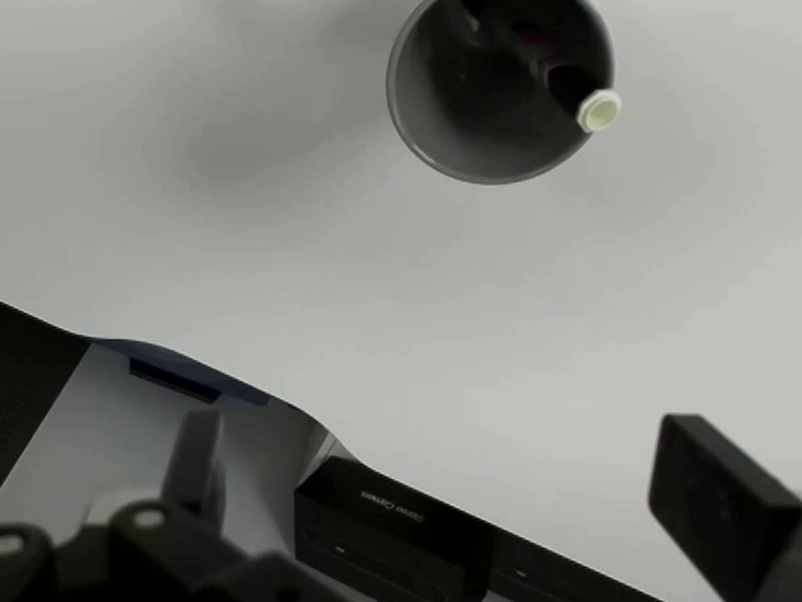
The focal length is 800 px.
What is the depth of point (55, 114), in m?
0.506
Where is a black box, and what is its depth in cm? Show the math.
Pixel: (403, 547)
Opposite edges: (295, 496), (487, 588)
Span in pixels = sqrt((487 - 295)**2 + (588 - 496)**2) = 213 px
Real span ~ 22.1 cm
Distance = focal length * real span / span in pixels = 800 * 22.1 / 213 = 83.0 cm
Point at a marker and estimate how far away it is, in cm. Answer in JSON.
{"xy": [579, 92], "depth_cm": 29.3}
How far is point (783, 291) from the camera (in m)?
0.481
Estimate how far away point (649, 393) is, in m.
0.553
